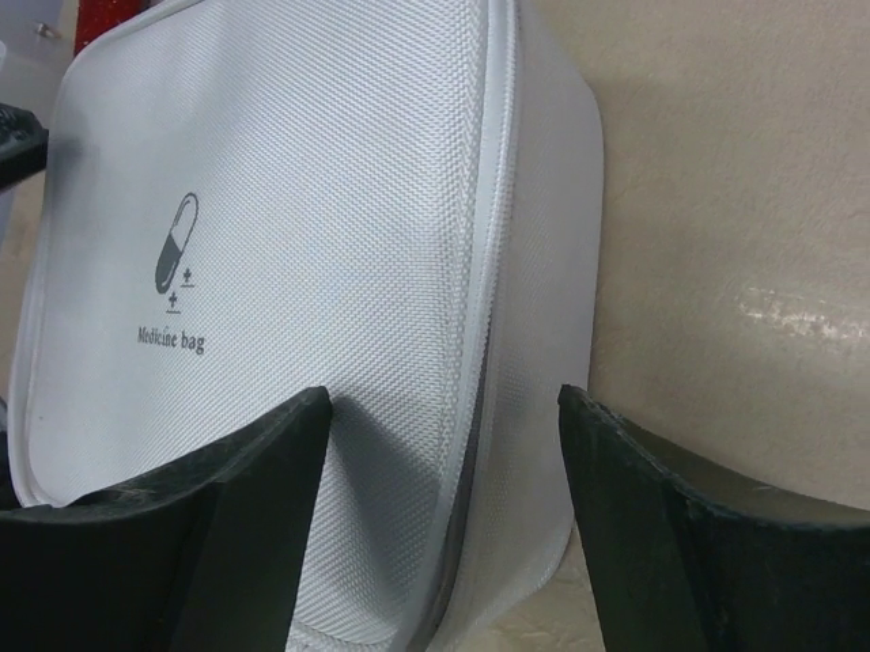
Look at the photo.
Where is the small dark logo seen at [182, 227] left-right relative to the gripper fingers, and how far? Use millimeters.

92 to the left

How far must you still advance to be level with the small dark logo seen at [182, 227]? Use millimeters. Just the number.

68

